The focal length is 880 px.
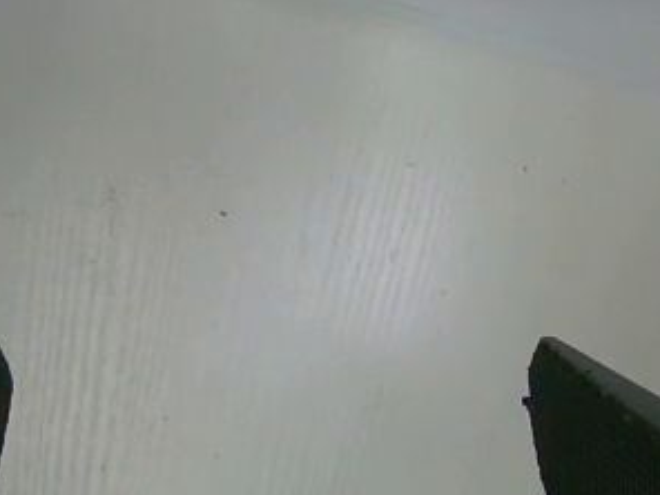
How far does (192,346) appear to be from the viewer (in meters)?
0.289

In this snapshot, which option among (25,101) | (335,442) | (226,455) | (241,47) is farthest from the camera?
(335,442)

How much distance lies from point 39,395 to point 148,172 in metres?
0.077

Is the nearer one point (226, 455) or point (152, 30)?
point (152, 30)

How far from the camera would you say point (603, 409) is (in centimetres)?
11.7

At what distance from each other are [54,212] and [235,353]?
8.0 cm

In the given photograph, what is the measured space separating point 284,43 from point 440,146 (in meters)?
0.073

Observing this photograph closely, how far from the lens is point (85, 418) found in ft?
0.905

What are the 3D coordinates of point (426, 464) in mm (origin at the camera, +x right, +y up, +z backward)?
(38, -87, -354)

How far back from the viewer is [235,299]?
0.292 m

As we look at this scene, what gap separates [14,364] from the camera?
260mm

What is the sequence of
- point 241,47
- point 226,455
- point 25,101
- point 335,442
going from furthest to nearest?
1. point 335,442
2. point 226,455
3. point 241,47
4. point 25,101

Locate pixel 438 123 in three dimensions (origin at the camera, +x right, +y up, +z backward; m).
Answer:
(0.038, 0.044, -0.315)

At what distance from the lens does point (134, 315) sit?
276 millimetres

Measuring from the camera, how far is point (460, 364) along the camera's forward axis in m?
0.349

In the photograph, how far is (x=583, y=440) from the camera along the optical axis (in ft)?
0.408

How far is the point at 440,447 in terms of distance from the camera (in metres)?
0.355

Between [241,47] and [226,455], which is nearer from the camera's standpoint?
[241,47]

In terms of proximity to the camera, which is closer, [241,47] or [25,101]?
[25,101]

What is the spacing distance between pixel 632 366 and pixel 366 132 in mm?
183

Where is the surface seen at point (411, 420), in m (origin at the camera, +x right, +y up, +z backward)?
(0.031, -0.067, -0.344)

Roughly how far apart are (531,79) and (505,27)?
34mm

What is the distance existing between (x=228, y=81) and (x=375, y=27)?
55 millimetres
